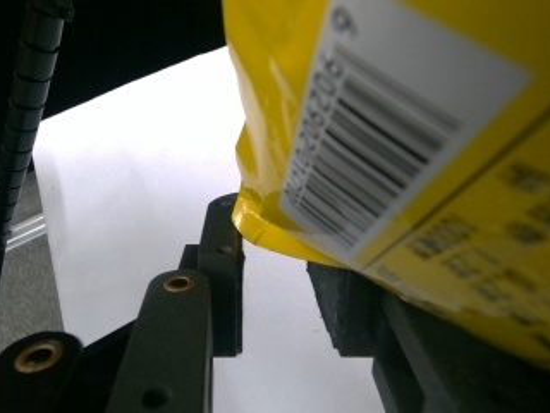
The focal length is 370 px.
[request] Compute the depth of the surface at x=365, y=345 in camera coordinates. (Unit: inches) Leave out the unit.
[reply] 3.2
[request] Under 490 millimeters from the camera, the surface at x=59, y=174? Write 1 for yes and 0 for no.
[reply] 1
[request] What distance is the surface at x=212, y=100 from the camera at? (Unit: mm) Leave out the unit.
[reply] 322
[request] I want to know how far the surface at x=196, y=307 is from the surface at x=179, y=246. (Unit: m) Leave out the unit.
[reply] 0.176
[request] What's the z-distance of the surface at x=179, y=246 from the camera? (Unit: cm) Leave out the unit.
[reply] 23.4
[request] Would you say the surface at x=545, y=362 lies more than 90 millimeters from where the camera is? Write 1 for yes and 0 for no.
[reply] 0
